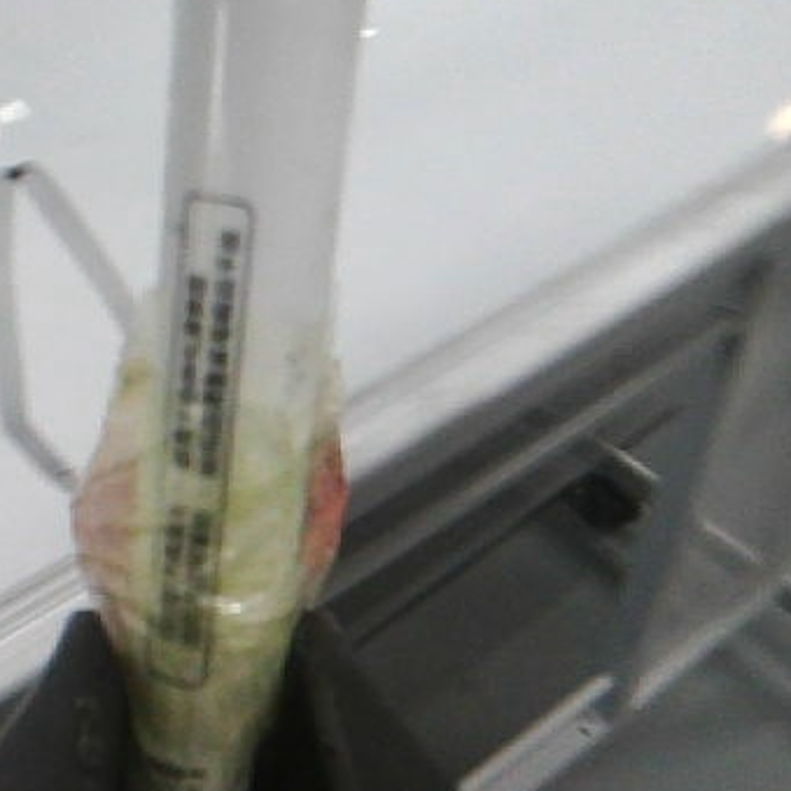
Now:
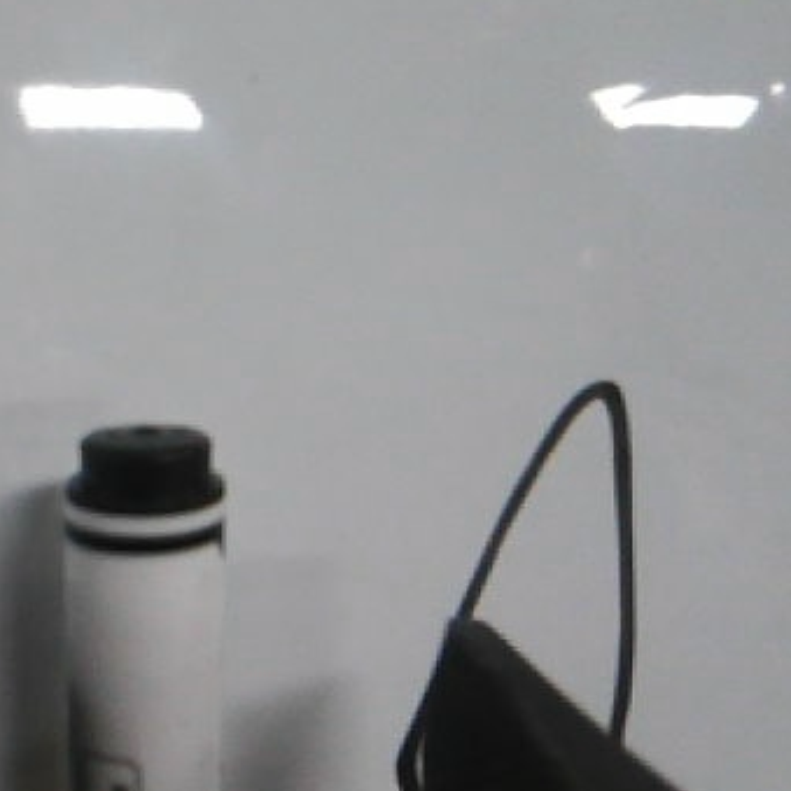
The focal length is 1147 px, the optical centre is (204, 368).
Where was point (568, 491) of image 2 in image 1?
[32, 224]
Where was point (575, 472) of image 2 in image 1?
[30, 211]
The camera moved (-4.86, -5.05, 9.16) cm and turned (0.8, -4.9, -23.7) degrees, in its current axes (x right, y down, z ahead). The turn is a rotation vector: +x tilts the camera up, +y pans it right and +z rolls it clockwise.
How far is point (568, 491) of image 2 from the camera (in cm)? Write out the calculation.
Same point in image 1: (32, 224)
Lens distortion: small
Without the rotation = (32, 224) rotated by (-0.8, 4.9, 23.7) degrees = (197, 204)
Shift in x = 197 - 568 = -371 px
Pixels from centre = 197 - 204 = -7 px
Depth = (focal length * move right - pixels from centre * move ahead) / shift = (1147 * (-4.86) - (-7) * 9.16) / (-371) = (-5574.42 - (-64.12)) / (-371) = -5510.3 / (-371) = 14.9 cm
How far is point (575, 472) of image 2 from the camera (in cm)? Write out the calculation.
Same point in image 1: (30, 211)
Lens distortion: small
Without the rotation = (30, 211) rotated by (-0.8, 4.9, 23.7) degrees = (200, 192)
Shift in x = 200 - 575 = -375 px
Pixels from centre = 200 - 204 = -4 px
Depth = (focal length * move right - pixels from centre * move ahead) / shift = (1147 * (-4.86) - (-4) * 9.16) / (-375) = (-5574.42 - (-36.64)) / (-375) = -5537.78 / (-375) = 14.8 cm
